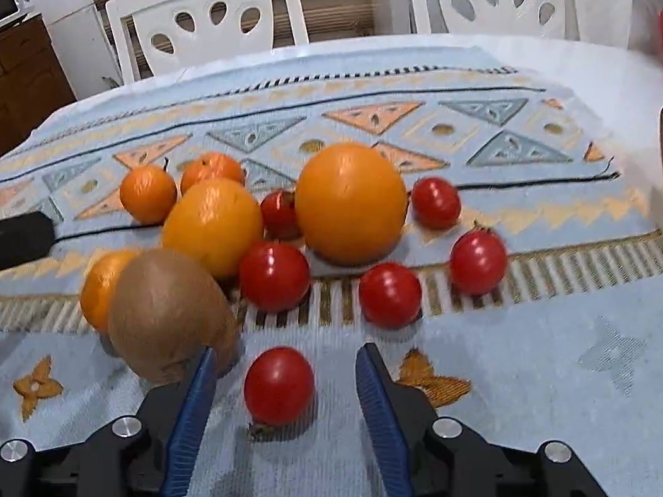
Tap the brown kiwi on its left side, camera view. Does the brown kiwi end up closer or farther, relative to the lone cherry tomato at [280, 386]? Closer
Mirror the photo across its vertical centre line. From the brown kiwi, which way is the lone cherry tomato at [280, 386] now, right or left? Left
